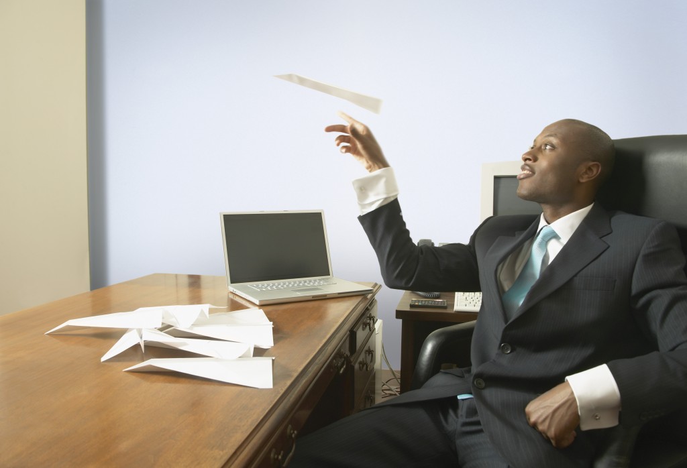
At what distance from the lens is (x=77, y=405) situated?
0.80m

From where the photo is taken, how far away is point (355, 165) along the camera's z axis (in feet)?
8.69

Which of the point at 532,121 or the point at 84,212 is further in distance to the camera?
the point at 84,212

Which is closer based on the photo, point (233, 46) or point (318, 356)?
point (318, 356)

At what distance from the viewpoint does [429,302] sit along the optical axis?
6.12 ft

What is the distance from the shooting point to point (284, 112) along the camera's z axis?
2.73m

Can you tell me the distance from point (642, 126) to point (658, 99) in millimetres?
138

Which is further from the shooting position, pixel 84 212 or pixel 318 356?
pixel 84 212

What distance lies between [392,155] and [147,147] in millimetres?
1506

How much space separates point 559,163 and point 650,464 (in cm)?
74

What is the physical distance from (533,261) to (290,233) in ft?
2.88

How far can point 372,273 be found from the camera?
106 inches

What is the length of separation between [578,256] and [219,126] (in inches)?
86.6

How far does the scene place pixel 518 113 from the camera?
8.02 feet

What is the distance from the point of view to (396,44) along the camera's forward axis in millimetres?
2549

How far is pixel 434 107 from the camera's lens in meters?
2.54

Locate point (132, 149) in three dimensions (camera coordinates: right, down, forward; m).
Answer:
(-1.30, -0.52, 2.99)

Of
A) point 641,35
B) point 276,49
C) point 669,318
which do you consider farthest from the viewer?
point 276,49

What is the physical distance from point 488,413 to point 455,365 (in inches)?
36.3

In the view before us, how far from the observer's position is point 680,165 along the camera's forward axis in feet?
3.74

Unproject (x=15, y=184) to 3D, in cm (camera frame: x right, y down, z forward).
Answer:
(-175, -27, 260)

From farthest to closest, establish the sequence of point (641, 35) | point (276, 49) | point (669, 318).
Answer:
point (276, 49) → point (641, 35) → point (669, 318)

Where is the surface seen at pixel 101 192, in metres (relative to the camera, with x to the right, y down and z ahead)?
(-1.53, -0.26, 3.07)
